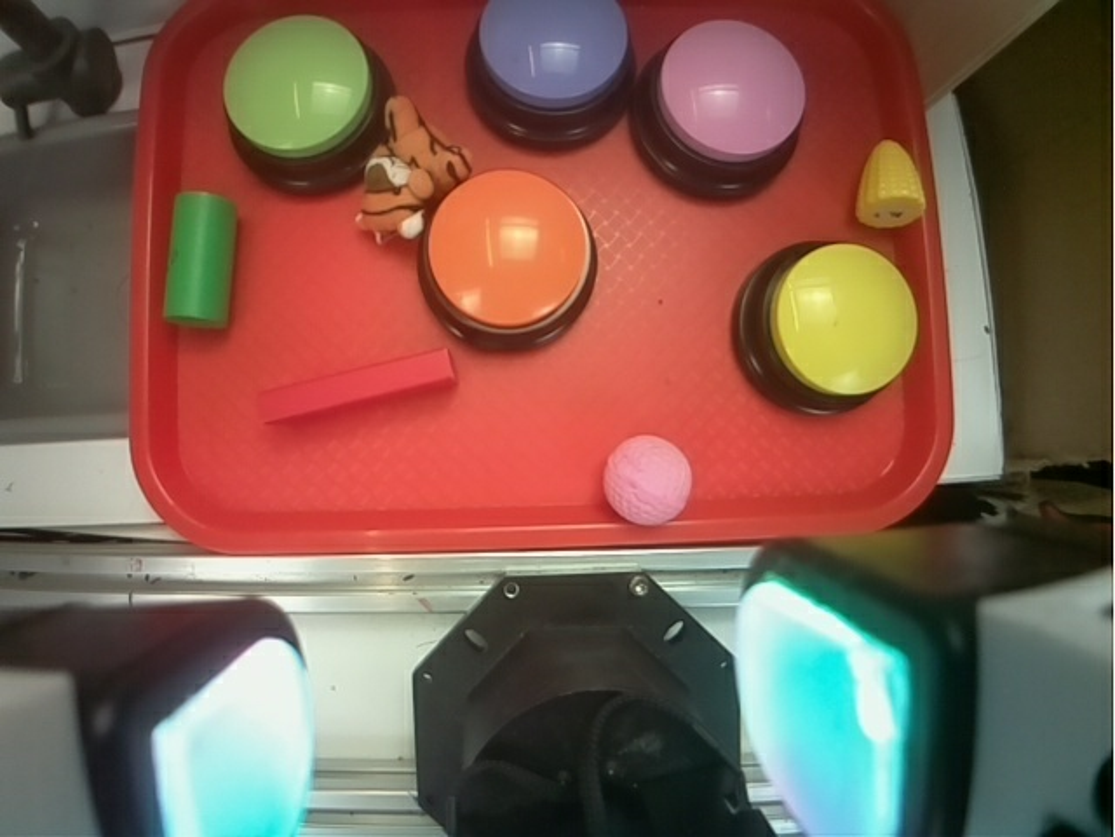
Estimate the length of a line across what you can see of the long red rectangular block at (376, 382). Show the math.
Actual size ≈ 8.9 cm
Opposite edges: (260, 407), (453, 366)
Size in the image = √((453 − 260)² + (407 − 366)²) = 197 px
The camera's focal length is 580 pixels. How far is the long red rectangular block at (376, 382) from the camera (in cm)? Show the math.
Depth = focal length × actual size ÷ size in the image = 580 × 8.9 ÷ 197 = 26.2 cm
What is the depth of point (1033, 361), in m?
0.281
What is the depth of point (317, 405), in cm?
25.7
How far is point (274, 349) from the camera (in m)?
0.284
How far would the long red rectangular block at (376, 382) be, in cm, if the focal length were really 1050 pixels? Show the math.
Depth = focal length × actual size ÷ size in the image = 1050 × 8.9 ÷ 197 = 47.4 cm
